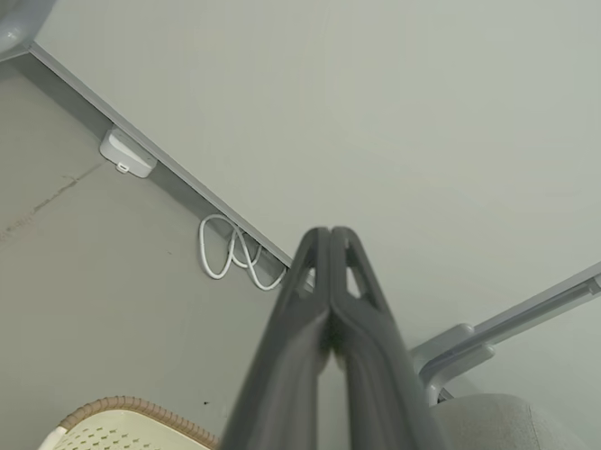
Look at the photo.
### Depth check: is the point at (26, 176) in front of the point at (35, 418) from the camera's point of view? (yes/no)
no

### Given 100 cm, is the point at (456, 174) nearer the camera than that? (yes/no)
yes

### Depth of the point at (255, 37) from the viewer? No need to be exact.
65 cm

